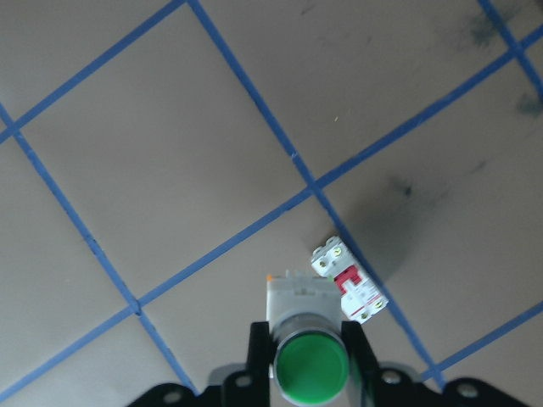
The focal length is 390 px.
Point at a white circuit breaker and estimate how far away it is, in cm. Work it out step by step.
Position in the image: (349, 284)
Opposite edges: (320, 246), (373, 316)
Apparent span = √((373 - 320)² + (316 - 246)²) = 88 px
Physical span ≈ 8.2 cm
Depth = focal length · physical span / apparent span = 390 · 8.2 / 88 = 36.3 cm
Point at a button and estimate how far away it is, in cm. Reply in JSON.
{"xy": [311, 370], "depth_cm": 13.5}
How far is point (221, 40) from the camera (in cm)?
41.0
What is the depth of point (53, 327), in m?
0.45
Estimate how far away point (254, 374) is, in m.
0.12
